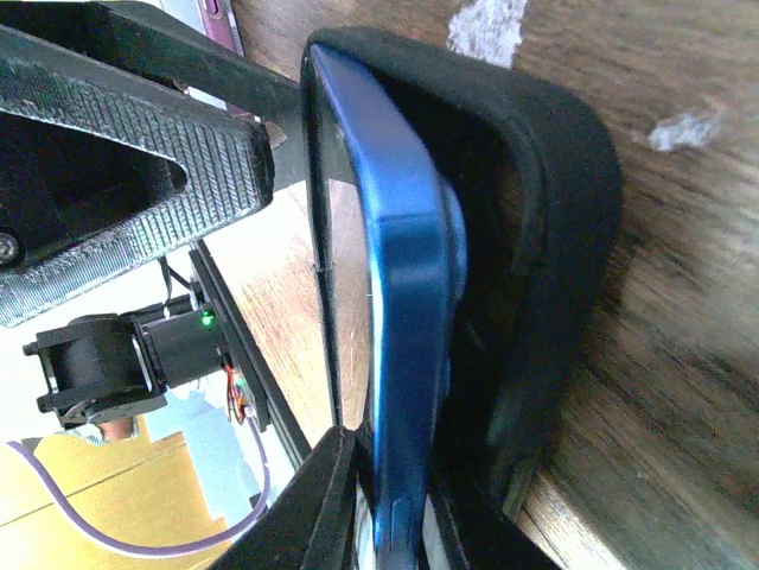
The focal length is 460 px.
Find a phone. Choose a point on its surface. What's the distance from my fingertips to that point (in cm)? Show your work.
Where the fingertips would meet: at (384, 452), depth ≈ 9.5 cm
Phone: at (388, 230), depth ≈ 4.4 cm
Forward = object depth − fingertip depth = 4.4 − 9.5 = -5.1 cm
Right of the fingertips ≈ -0.1 cm
Down from the fingertips ≈ -3.9 cm
Distance = √(forward² + right² + down²) = √((-5.1)² + (-0.1)² + (-3.9)²) = 6.4 cm
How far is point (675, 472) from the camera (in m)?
0.061
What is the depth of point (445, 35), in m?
0.072
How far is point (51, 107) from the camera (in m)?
0.085
